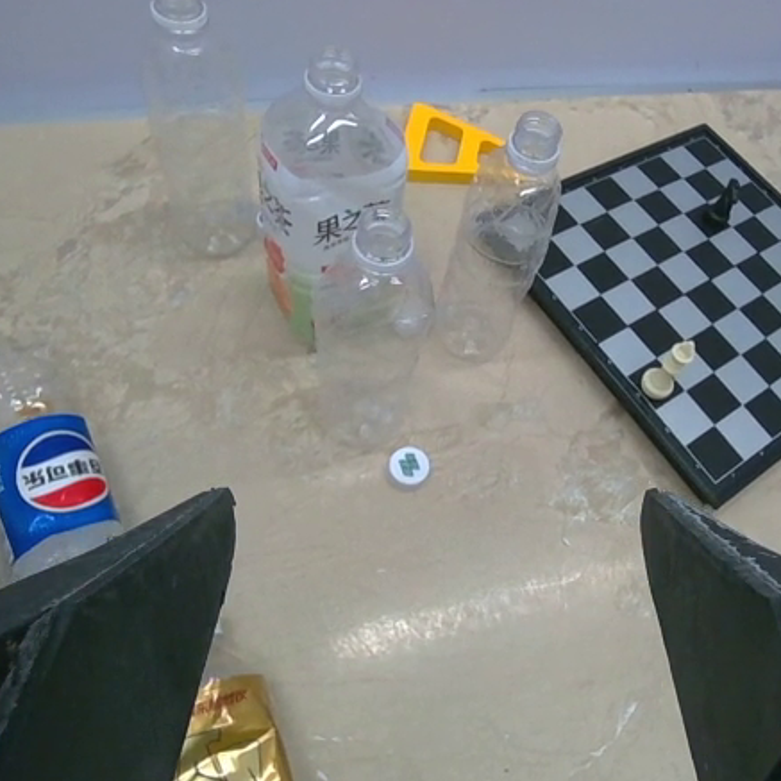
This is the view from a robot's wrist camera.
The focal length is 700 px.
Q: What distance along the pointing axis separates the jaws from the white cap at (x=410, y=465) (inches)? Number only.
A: 8.2
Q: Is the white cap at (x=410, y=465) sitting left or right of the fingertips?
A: left
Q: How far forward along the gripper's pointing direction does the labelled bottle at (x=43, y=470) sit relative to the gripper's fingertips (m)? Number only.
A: 0.152
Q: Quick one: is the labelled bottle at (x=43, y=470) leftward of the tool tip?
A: Yes.
